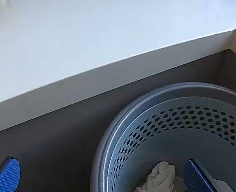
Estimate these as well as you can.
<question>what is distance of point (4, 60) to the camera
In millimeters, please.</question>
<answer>Around 208 millimeters.</answer>
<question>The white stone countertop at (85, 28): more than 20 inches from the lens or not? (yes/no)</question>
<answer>no</answer>
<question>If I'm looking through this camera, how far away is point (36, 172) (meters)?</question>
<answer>Roughly 0.263 meters from the viewpoint.</answer>
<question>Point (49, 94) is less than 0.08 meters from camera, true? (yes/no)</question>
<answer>no</answer>
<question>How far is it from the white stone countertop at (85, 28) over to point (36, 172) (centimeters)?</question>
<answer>Somewhere around 21.2 centimeters.</answer>
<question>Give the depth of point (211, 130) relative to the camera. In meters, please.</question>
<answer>I'd say 0.314 meters.</answer>
